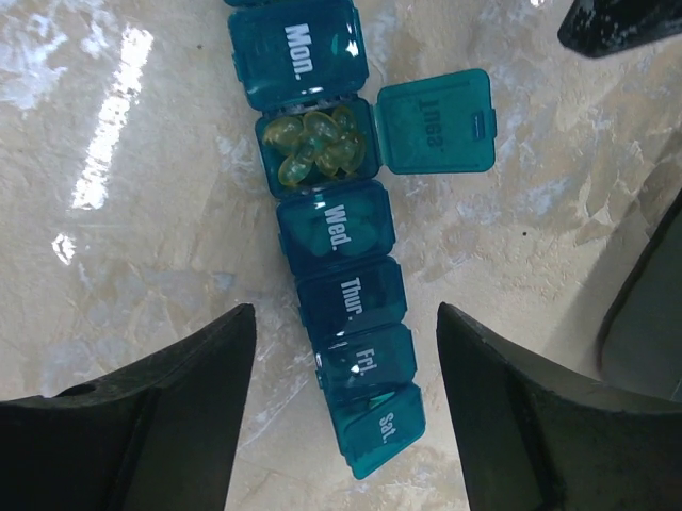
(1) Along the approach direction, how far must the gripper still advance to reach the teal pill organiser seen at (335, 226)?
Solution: roughly 2.0 centimetres
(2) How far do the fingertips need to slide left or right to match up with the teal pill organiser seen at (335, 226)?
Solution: left 0.4 centimetres
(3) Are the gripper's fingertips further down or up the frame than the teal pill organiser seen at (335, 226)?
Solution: down
